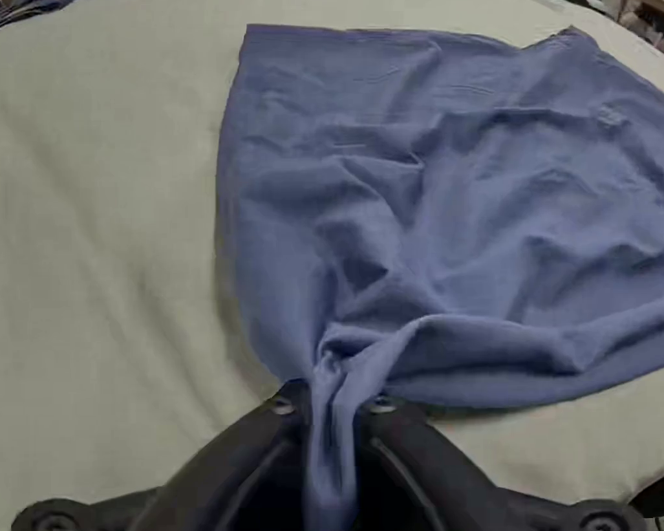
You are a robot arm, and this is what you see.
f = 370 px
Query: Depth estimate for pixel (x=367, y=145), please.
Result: That's 0.243 meters.
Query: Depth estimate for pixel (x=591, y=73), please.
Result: That's 0.347 meters.
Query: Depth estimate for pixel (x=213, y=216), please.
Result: That's 0.207 meters.
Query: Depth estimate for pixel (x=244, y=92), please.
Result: That's 0.276 meters.
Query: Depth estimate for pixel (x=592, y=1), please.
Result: That's 2.662 meters.
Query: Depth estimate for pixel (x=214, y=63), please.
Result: That's 0.331 meters.
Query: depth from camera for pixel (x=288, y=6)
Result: 0.483 meters.
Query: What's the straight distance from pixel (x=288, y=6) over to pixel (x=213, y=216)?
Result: It comes to 0.471 meters.
